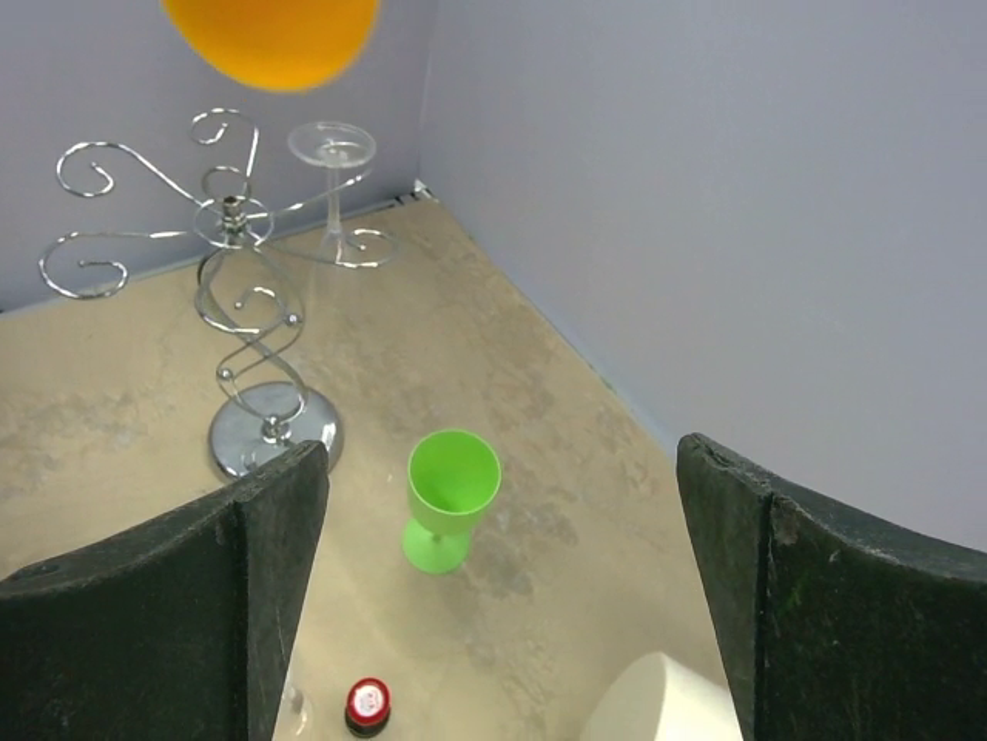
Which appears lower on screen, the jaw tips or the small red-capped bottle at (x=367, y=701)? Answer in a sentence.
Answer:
In the picture, the small red-capped bottle at (x=367, y=701) appears lower than the jaw tips.
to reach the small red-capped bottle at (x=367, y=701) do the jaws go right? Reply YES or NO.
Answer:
NO
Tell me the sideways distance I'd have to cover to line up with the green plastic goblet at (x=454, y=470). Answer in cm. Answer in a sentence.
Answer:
Measured sideways from the fingers, the position of the green plastic goblet at (x=454, y=470) is 4.7 cm to the left.
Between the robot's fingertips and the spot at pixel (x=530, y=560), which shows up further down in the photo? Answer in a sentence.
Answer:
In the photo, the spot at pixel (x=530, y=560) appears further down.
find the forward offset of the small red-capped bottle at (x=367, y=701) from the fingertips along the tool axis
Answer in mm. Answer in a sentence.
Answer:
Along the gripper's pointing direction, the small red-capped bottle at (x=367, y=701) lies ahead of the fingertips by 22 mm.
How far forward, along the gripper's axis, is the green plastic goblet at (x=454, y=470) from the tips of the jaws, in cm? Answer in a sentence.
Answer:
The gripper's remaining advance to be level with the green plastic goblet at (x=454, y=470) is 21.9 cm.
